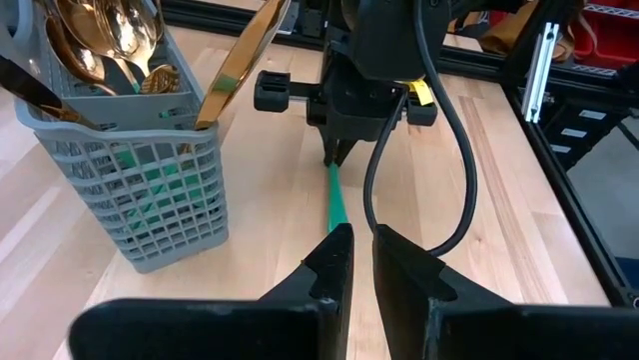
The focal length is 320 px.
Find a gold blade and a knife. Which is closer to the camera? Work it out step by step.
Gold blade: at (258, 34), depth ~ 17.1 cm
Knife: at (18, 81), depth ~ 14.1 cm
Comparison: 14.1 < 17.1
Answer: knife
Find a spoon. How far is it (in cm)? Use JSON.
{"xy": [123, 15], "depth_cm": 25.5}
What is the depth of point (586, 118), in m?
0.578
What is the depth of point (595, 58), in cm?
164.1
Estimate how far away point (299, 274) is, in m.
0.069
